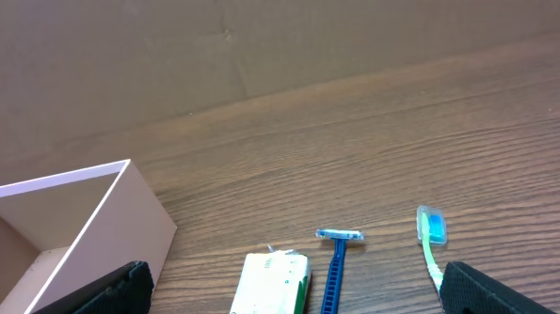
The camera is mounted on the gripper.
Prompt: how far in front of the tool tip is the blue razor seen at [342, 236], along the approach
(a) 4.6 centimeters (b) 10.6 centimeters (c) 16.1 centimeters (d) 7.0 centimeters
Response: c

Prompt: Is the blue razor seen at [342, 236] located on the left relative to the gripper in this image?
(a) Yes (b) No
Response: b

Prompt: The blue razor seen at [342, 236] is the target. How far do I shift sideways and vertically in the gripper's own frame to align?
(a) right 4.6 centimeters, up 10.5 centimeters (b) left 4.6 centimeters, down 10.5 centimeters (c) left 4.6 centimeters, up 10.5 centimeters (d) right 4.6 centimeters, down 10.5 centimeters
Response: d

